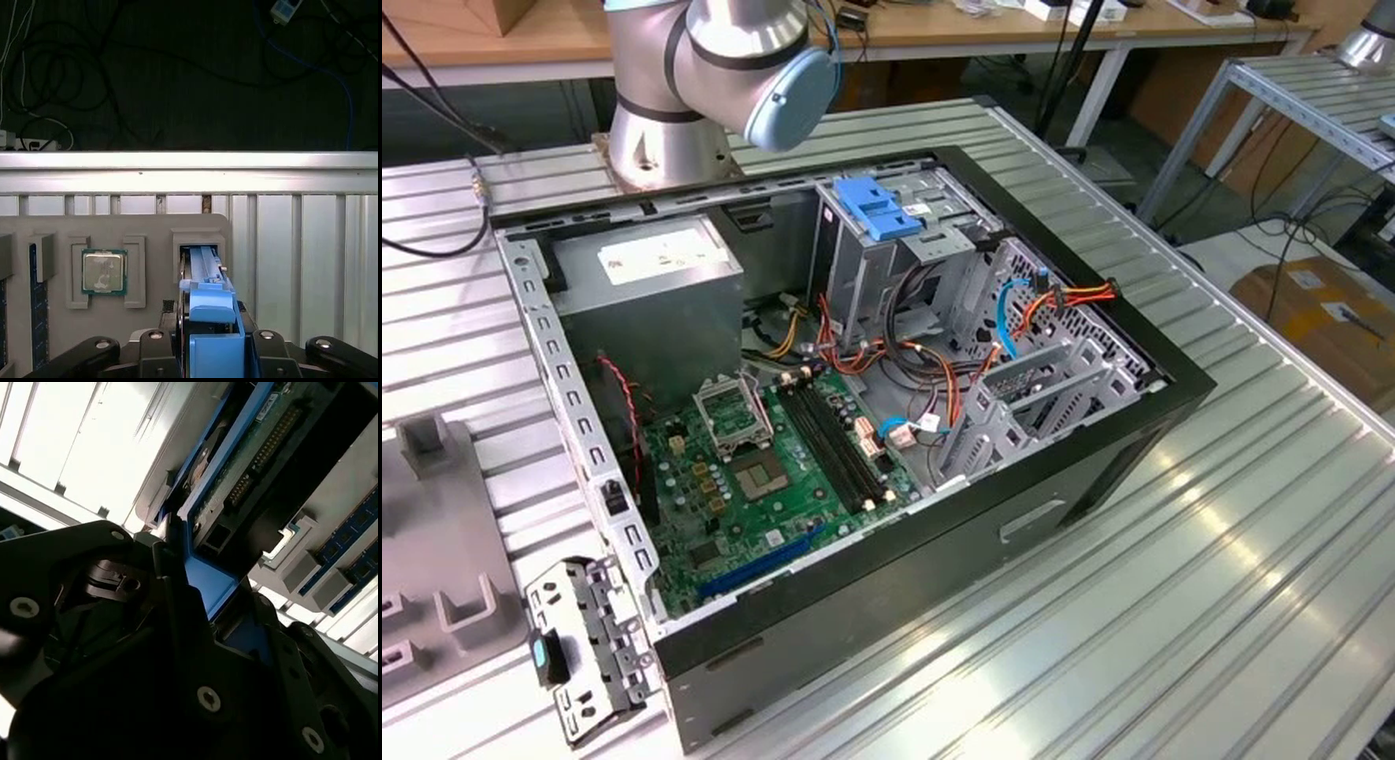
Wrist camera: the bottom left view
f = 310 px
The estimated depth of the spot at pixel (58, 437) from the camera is 234mm.
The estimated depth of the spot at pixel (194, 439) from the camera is 233mm.
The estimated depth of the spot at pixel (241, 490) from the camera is 120mm.
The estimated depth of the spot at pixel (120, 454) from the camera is 242mm.
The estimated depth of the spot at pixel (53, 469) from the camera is 246mm.
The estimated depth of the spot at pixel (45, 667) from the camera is 68mm.
